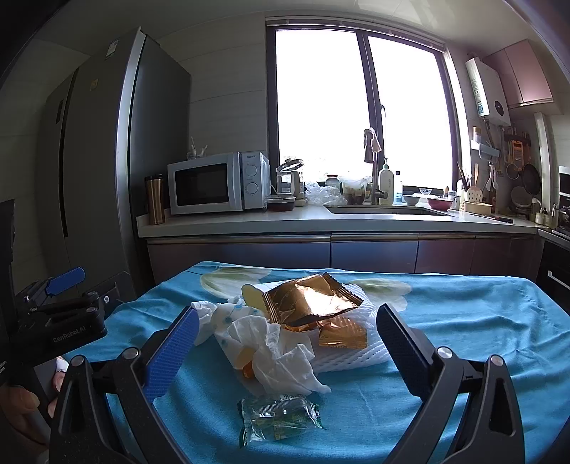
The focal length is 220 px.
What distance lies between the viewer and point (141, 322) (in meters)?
0.295

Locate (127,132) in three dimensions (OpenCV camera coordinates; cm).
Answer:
(-63.5, -46.0, 61.3)

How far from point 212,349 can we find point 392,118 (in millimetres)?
1603

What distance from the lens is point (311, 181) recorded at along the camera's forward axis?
4.050 feet

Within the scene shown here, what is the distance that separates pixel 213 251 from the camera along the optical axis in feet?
2.463

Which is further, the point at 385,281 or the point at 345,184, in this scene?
the point at 345,184

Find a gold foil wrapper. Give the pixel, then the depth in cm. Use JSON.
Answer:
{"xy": [310, 300], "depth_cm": 25.1}

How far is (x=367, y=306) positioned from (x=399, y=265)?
0.567 meters

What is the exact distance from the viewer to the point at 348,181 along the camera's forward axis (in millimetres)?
1128

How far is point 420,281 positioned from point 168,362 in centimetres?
44.9

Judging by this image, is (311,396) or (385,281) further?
(385,281)

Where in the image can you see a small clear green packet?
(280, 418)

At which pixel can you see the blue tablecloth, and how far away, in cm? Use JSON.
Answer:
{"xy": [463, 332], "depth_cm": 23.5}

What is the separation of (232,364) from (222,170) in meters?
0.798

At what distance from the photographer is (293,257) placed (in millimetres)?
741

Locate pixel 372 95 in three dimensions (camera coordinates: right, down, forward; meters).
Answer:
(0.575, -1.015, 1.130)

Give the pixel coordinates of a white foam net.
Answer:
(358,358)

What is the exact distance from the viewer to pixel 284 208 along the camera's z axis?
0.940m

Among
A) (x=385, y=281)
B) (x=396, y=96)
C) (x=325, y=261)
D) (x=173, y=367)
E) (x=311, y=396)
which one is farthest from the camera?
(x=396, y=96)

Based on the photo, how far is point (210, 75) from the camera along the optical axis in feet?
3.358

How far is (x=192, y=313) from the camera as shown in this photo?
102 mm
